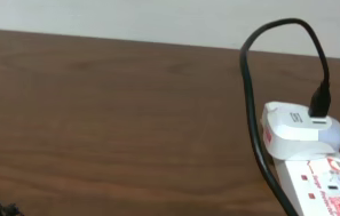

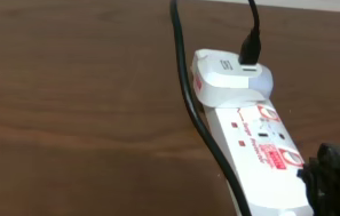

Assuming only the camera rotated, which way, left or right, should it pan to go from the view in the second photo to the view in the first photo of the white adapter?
Left.
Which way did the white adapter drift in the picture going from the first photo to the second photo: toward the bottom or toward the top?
Toward the top.
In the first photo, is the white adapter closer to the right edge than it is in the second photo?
Yes.
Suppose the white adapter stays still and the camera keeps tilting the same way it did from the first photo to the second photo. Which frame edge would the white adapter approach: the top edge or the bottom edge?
The top edge.
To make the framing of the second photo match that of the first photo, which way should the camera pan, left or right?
Left.
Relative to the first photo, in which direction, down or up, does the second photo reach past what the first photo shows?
Down.
